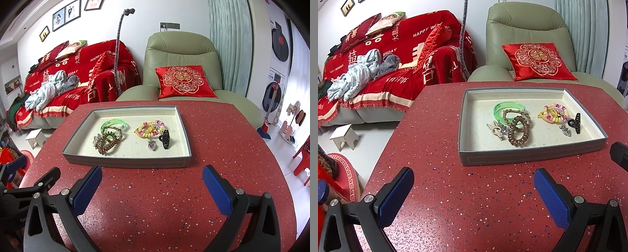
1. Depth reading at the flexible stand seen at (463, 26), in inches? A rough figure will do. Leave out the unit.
24
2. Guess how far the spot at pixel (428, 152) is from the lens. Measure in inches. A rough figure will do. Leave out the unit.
10
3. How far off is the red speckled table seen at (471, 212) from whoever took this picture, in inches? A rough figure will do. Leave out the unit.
7
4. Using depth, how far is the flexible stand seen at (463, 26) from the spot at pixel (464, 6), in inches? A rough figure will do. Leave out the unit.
5
